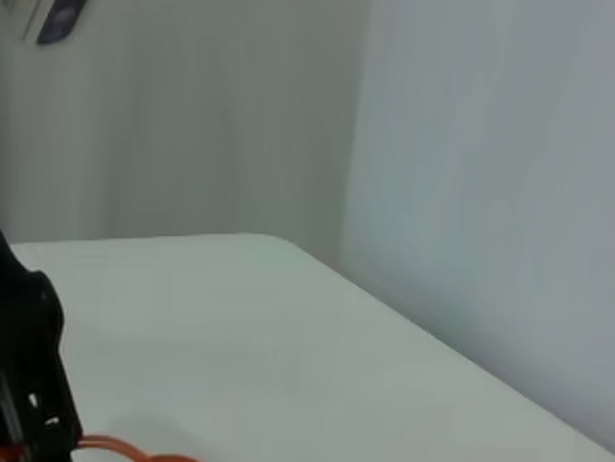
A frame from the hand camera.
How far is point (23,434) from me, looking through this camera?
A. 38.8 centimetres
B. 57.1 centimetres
A
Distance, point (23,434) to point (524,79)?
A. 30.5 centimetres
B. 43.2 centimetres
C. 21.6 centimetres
B
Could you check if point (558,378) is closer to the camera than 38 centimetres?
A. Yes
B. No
B
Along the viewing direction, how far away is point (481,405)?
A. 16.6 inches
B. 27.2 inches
B
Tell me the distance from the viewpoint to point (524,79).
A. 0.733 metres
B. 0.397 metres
A
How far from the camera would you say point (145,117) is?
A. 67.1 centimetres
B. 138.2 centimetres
B
